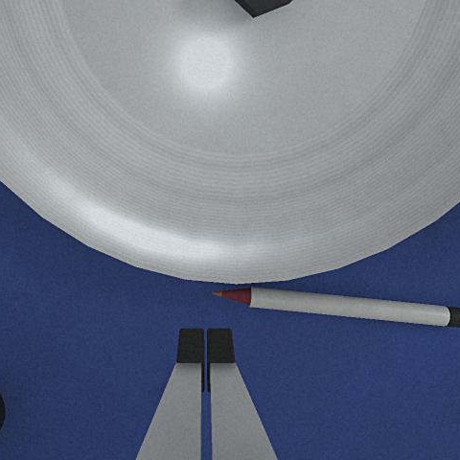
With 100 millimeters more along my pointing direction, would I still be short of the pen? no
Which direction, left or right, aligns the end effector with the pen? right
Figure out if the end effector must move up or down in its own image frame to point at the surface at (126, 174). up
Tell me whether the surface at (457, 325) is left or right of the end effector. right
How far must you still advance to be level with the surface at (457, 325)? 58 millimeters
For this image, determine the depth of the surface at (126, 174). 188 millimeters
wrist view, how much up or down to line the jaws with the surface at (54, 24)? up: 109 millimeters
